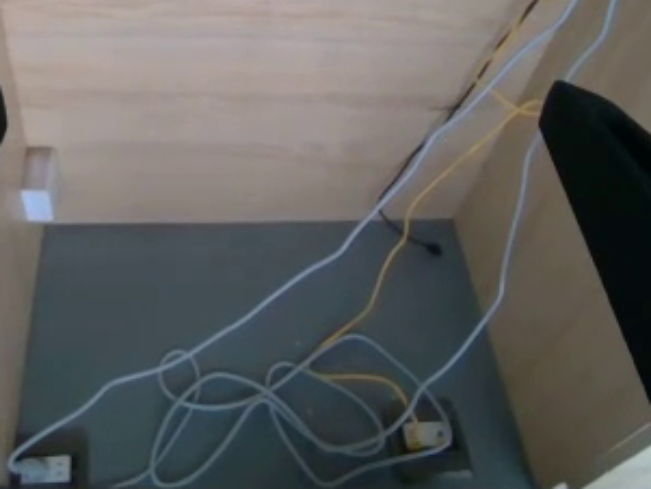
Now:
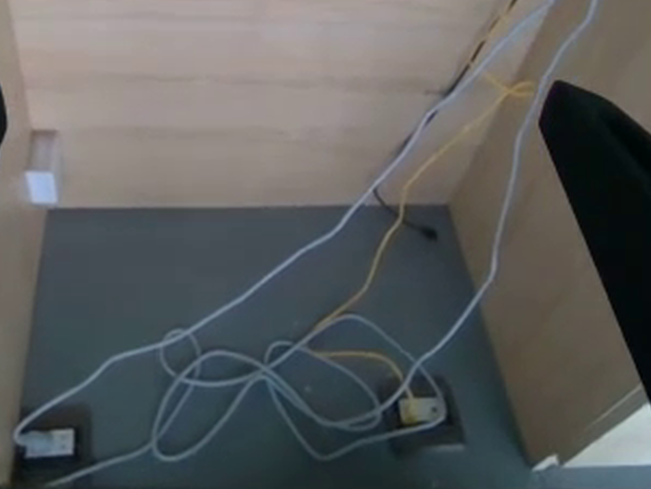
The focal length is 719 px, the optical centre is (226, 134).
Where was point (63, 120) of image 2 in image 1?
[59, 136]
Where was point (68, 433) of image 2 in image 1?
[64, 460]
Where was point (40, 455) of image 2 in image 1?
[35, 482]
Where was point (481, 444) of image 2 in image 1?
[488, 471]
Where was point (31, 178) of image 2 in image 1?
[25, 196]
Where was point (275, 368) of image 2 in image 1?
[277, 391]
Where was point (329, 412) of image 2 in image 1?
[332, 436]
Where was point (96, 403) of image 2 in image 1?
[93, 429]
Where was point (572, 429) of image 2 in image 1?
[583, 458]
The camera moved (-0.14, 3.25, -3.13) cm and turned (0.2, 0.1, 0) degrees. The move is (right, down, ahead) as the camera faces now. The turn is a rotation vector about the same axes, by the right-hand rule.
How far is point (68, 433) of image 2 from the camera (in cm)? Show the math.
Same point in image 1: (64, 460)
Lens distortion: small
Corrected for the turn = (64, 460) rotated by (-0.2, -0.1, 0) degrees = (62, 463)
Shift in y = 463 - 433 = 30 px
Pixels from centre = 463 - 134 = 329 px
Depth = (focal length · move down - pixels from centre · move ahead) / shift = (719 · 3.25 - 329 · (-3.13)) / 30 = (2336.75 - (-1029.77)) / 30 = 3366.52 / 30 = 112.2 cm
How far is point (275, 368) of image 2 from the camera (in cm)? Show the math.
Same point in image 1: (277, 391)
Lens distortion: small
Corrected for the turn = (277, 391) rotated by (-0.2, -0.1, 0) degrees = (276, 394)
Shift in y = 394 - 368 = 26 px
Pixels from centre = 394 - 134 = 260 px
Depth = (focal length · move down - pixels from centre · move ahead) / shift = (719 · 3.25 - 260 · (-3.13)) / 26 = (2336.75 - (-813.8)) / 26 = 3150.55 / 26 = 121.2 cm
